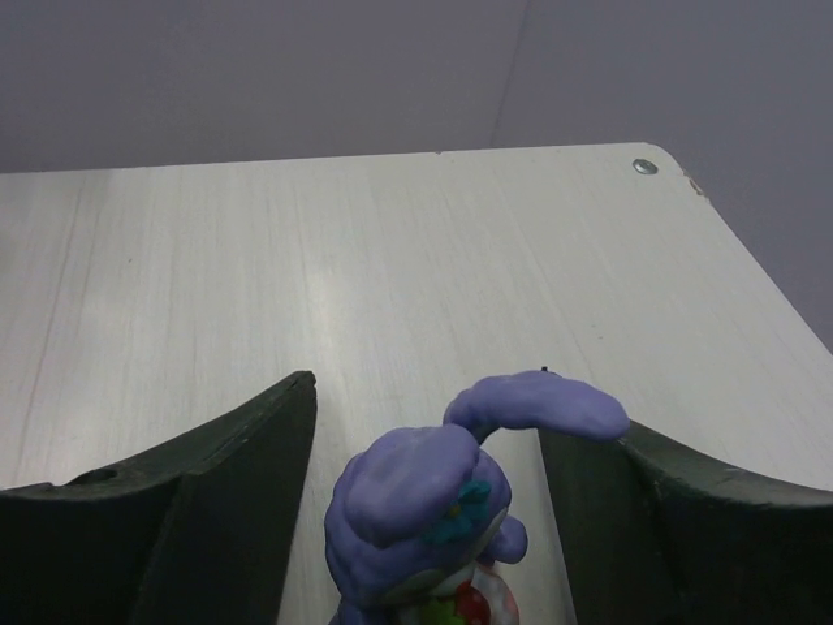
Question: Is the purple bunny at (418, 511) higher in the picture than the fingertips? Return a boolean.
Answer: False

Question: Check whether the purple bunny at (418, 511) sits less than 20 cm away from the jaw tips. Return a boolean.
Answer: True

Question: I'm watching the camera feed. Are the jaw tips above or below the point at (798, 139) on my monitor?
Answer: Below

